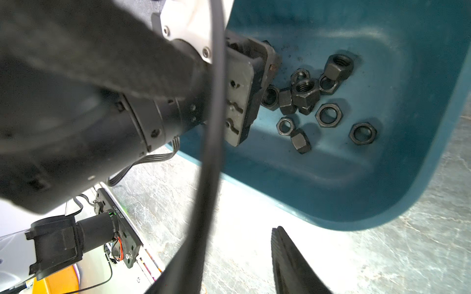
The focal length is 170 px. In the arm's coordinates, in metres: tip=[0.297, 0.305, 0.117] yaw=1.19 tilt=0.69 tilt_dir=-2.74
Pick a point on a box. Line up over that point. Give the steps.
Box: pixel (331, 190)
Going straight down, the gripper lands at: (283, 193)
Offset right in the image ≈ 0.047 m
Offset up in the image ≈ 0.010 m
Image right, in the arm's axes = (cos(yaw), sin(yaw)) = (cos(1.19), sin(1.19)) = (0.372, 0.928)
Image up, in the arm's axes = (-sin(yaw), cos(yaw)) = (-0.928, 0.372)
Move = offset right × image right + offset up × image up = 0.047 × (0.372, 0.928) + 0.010 × (-0.928, 0.372) = (0.008, 0.047) m
Target = tip + move = (0.297, 0.305) + (0.008, 0.047) = (0.305, 0.352) m
Distance to move = √(0.008² + 0.047²) = 0.048 m
Lined up to begin with (within 0.02 m)? 0.048 ≥ 0.02, so no
